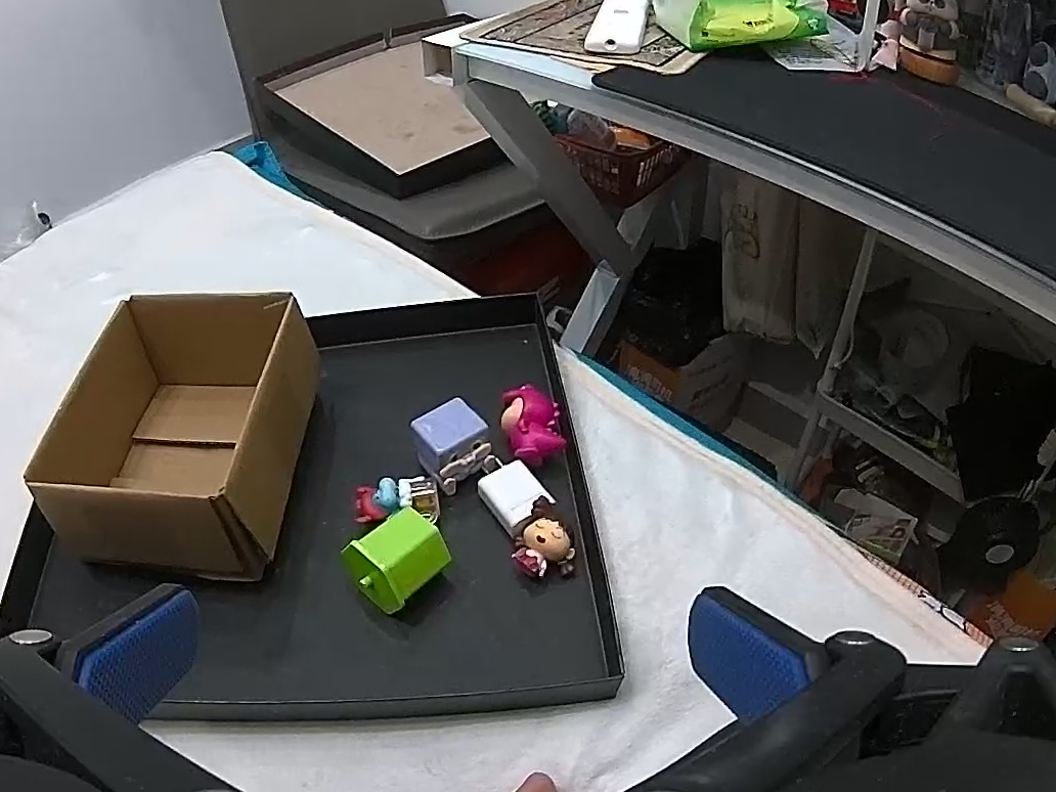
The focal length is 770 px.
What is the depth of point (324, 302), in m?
0.709
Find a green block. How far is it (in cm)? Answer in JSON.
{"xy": [397, 559], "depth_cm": 44.6}
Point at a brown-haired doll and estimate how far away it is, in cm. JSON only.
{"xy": [545, 541], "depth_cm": 46.8}
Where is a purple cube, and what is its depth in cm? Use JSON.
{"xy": [448, 429], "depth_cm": 52.3}
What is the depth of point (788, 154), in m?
0.412
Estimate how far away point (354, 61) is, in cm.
107.3
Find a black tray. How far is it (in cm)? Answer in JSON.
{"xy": [318, 685], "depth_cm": 43.7}
